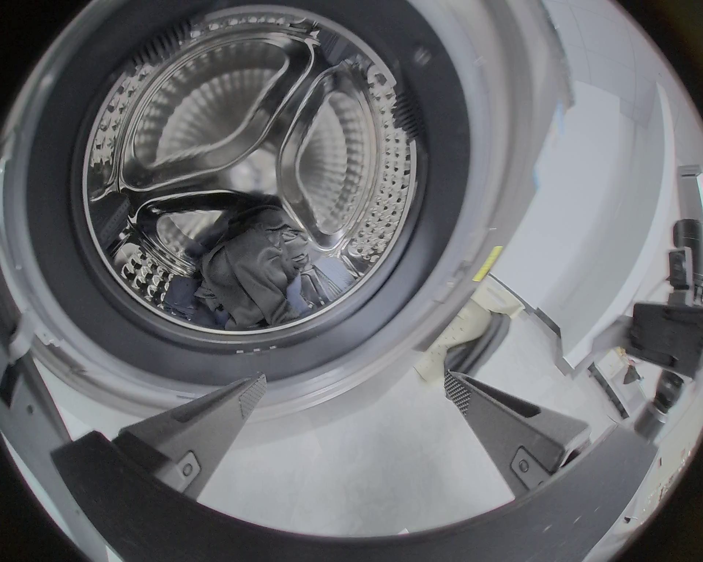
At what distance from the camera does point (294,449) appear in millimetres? 330
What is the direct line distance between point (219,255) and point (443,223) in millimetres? 275
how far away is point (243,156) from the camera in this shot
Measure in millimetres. 250
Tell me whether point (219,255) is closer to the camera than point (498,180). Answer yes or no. No
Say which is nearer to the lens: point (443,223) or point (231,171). point (443,223)
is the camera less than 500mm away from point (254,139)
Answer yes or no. Yes
